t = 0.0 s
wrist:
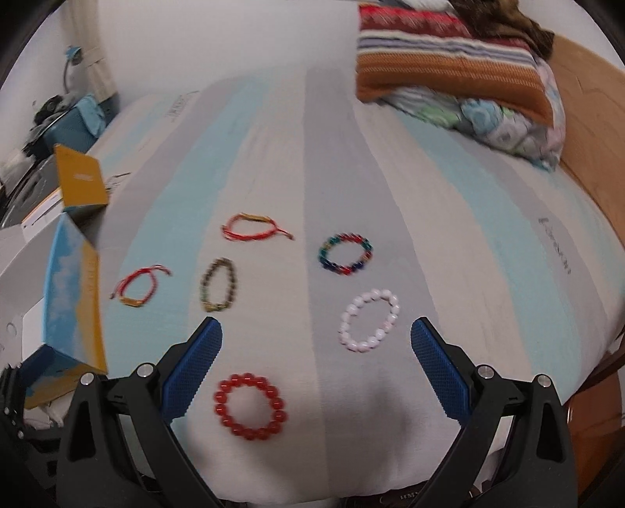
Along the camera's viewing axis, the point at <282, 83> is 30.4 in out.
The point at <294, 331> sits 9.9 in from the camera.
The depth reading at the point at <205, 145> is 20.4 in.
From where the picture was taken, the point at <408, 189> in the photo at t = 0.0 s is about 15.8 in away.
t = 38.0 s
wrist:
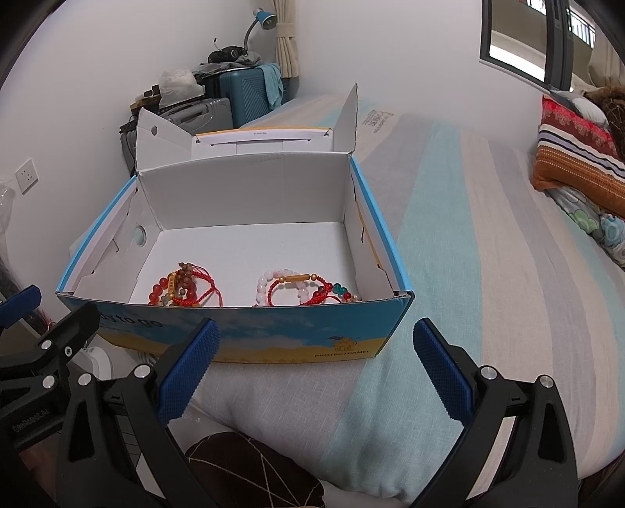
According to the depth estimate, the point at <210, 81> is 31.0 in from the camera.
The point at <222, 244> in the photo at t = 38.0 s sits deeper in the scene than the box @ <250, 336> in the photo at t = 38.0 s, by 6.7 in.
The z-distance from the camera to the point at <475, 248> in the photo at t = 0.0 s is 12.6 in.
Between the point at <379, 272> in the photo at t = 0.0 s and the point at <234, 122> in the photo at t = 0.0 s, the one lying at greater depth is the point at <234, 122> in the photo at t = 0.0 s.
